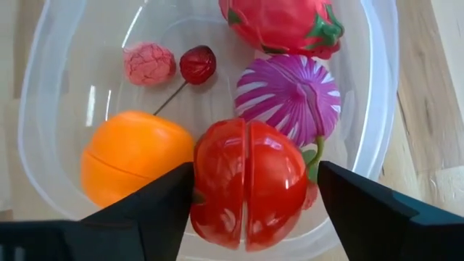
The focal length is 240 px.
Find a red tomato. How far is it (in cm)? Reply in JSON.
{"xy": [250, 172], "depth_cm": 8.5}
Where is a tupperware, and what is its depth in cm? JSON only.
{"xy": [77, 90], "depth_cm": 15.1}
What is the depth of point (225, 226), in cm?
8.8
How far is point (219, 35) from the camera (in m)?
0.160
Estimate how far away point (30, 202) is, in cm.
14.5
